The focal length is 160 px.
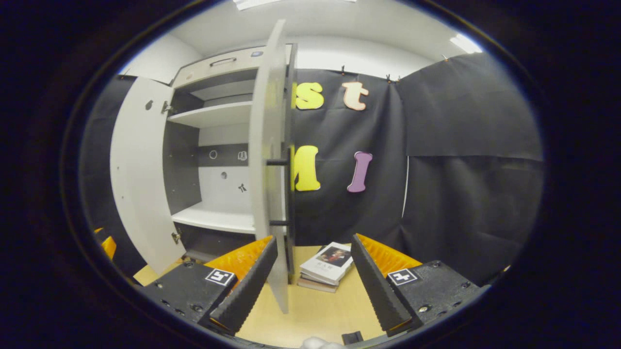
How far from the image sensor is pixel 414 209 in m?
0.800

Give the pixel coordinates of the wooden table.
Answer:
(310,310)

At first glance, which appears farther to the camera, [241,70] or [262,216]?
[241,70]

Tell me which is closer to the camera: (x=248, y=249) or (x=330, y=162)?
(x=248, y=249)

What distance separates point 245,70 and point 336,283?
0.966m

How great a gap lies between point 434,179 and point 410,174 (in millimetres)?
216

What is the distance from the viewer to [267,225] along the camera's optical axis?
0.181 meters

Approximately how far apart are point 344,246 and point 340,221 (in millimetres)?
327

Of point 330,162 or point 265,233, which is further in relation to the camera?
point 330,162

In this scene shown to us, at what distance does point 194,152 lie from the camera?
0.587 m

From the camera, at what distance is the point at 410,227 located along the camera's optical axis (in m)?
0.825

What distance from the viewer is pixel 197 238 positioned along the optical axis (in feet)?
1.824

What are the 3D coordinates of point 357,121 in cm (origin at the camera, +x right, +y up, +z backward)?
(29.7, 41.1, -90.5)

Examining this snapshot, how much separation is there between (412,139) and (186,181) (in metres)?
1.256

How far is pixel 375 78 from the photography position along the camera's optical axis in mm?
849

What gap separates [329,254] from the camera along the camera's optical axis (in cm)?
61.1

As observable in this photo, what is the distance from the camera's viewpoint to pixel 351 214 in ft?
3.217

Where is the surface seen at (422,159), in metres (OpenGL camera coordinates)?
(0.643, 0.122, -0.723)
